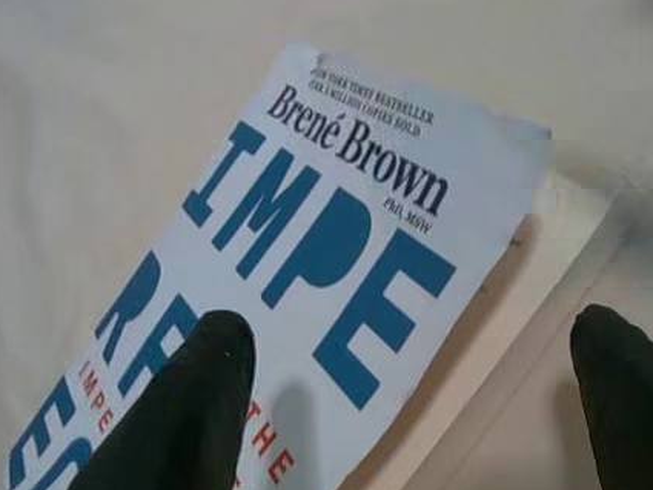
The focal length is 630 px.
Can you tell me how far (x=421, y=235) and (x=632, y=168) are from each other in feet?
0.175

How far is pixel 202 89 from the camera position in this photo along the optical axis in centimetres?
28.0

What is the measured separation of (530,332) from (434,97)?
0.069 metres

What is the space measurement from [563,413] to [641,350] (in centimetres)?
5.6

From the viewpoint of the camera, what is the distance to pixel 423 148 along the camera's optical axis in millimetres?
165

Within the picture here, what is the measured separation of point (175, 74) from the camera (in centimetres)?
30.0

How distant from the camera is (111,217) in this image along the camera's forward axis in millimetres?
285

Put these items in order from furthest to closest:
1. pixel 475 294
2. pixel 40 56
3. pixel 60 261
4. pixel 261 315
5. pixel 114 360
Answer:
pixel 40 56, pixel 60 261, pixel 114 360, pixel 261 315, pixel 475 294

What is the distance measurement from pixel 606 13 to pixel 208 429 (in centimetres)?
15.7

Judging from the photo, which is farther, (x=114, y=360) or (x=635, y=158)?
(x=114, y=360)

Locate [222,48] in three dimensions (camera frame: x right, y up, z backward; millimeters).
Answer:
(-46, 87, -284)

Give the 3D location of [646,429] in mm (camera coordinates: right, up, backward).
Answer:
(40, -23, -75)

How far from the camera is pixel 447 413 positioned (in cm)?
14.5

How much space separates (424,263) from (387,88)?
0.067 metres

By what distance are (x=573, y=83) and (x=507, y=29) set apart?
33 mm

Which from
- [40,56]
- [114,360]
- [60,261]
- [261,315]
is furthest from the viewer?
[40,56]

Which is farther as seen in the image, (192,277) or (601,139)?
(192,277)

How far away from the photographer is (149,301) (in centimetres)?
22.7

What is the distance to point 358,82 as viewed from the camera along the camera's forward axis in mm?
202

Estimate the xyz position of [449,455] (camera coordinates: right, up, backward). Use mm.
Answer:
(29, -50, -145)

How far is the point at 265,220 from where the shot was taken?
0.200 meters

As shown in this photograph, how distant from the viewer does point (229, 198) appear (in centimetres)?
22.0

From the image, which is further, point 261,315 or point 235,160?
point 235,160
